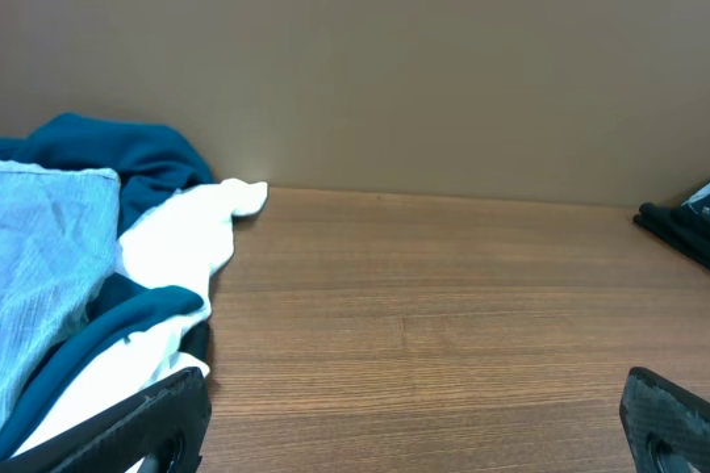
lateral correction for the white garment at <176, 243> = left
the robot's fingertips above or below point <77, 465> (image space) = above
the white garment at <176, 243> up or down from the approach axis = down
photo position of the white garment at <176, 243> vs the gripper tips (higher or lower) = higher
